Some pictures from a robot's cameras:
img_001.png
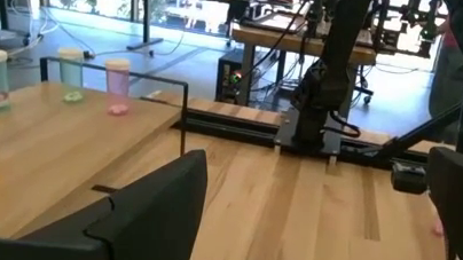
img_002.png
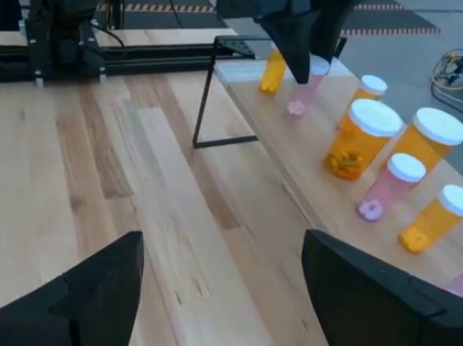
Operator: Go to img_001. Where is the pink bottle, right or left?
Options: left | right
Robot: left
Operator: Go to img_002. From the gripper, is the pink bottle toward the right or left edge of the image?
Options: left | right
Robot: right
